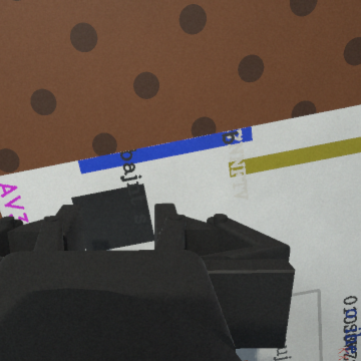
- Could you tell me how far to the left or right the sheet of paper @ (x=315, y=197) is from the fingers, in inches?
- My estimate is 3.7 inches to the right.
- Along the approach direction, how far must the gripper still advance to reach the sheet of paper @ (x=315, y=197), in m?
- It's 0.028 metres.
